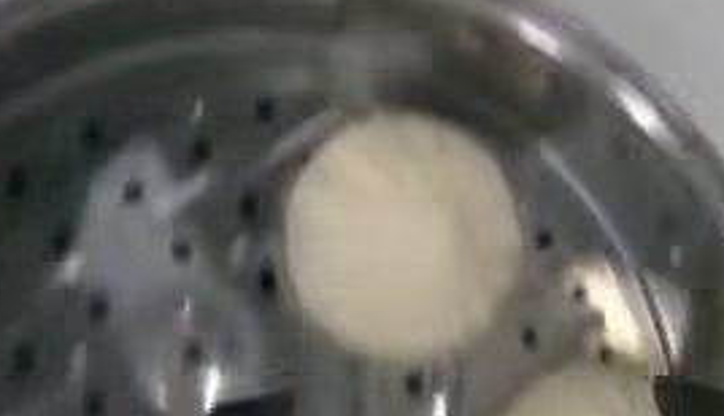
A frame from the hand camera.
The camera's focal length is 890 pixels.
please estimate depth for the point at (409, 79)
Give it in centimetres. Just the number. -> 29.6
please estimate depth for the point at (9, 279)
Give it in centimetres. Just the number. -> 27.0
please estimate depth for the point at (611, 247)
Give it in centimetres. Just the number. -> 30.6
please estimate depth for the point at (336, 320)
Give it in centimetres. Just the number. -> 26.5
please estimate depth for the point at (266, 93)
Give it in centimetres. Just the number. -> 29.5
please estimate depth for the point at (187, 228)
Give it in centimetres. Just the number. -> 28.4
